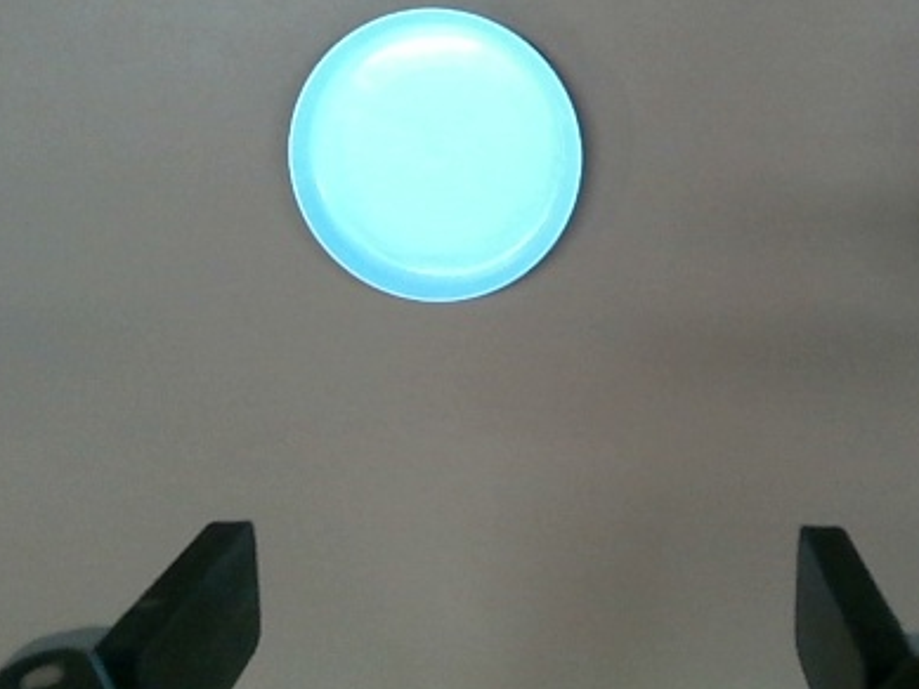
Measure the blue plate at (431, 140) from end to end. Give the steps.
Real size ≈ 18.4 cm
Edges: (434, 10), (434, 300)
Size in pixels = 300 − 10 = 290 px
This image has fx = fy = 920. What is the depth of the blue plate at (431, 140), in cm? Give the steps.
Distance from the camera = focal length × real size / size in pixels = 920 × 18.4 / 290 = 58.4 cm
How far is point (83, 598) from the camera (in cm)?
64.9
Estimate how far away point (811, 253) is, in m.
0.602
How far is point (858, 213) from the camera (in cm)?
59.7
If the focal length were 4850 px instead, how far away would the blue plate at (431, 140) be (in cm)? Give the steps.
Distance from the camera = focal length × real size / size in pixels = 4850 × 18.4 / 290 = 307.7 cm
